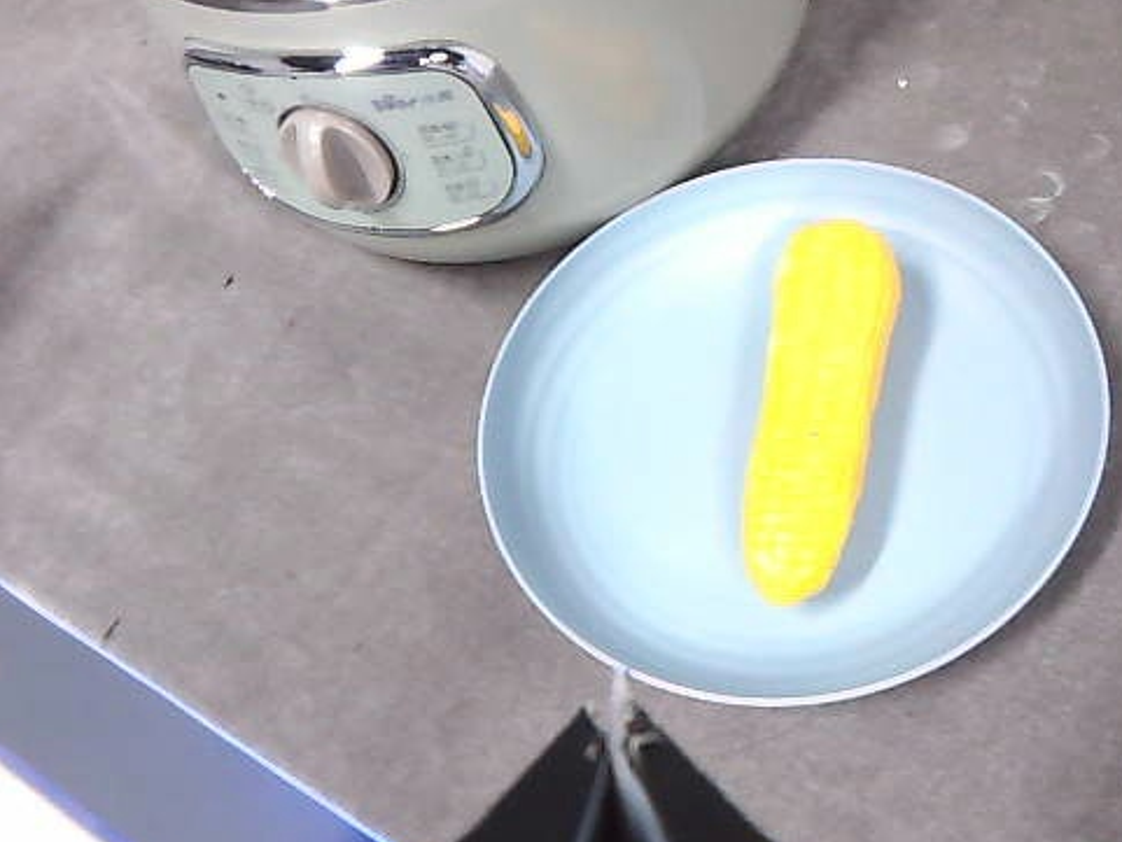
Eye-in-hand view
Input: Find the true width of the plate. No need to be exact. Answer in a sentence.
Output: The plate has a width of 199 mm.
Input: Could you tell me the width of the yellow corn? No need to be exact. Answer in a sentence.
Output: In reality, the yellow corn is 34 mm wide.
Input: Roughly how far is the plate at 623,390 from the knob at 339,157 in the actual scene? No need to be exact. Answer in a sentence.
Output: A string stretched from the plate at 623,390 to the knob at 339,157 would measure 121 mm.
